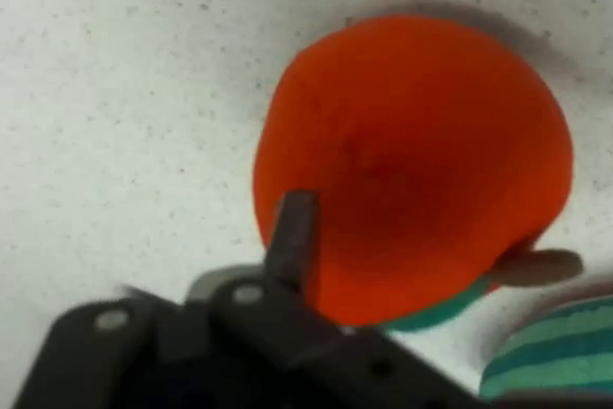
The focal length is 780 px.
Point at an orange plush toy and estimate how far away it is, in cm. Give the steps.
Pixel: (417, 121)
Edge pixels: (258, 227), (551, 93)
Span in pixels = sqrt((551 - 258)^2 + (227 - 93)^2) = 322 px
Actual span ≈ 8.0 cm
Depth = focal length * actual span / span in pixels = 780 * 8.0 / 322 = 19.4 cm
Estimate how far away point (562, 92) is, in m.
0.22
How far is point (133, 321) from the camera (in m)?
0.11
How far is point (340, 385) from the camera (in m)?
0.09
